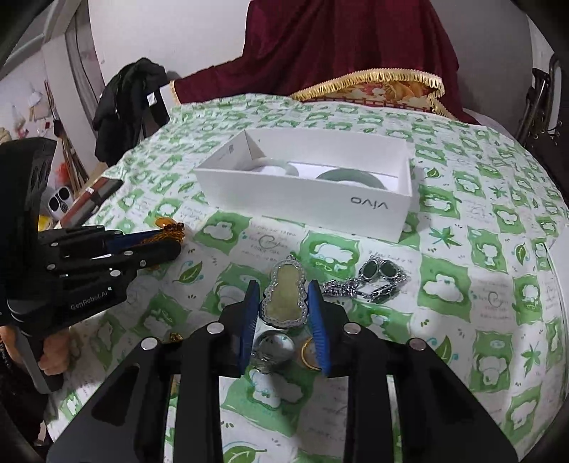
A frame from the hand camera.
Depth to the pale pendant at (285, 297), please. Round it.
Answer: Close to 13cm.
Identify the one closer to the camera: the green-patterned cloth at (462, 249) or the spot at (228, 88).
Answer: Looks like the green-patterned cloth at (462, 249).
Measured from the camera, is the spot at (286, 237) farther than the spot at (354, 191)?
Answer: Yes.
